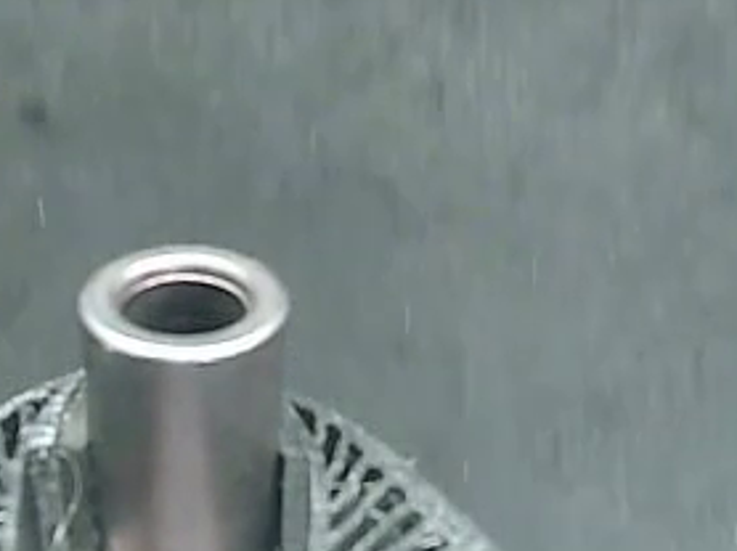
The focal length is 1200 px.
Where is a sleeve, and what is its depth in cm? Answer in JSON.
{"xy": [184, 491], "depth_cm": 11.5}
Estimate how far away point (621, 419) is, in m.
0.231
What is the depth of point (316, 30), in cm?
24.9
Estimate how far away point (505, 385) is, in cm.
23.3
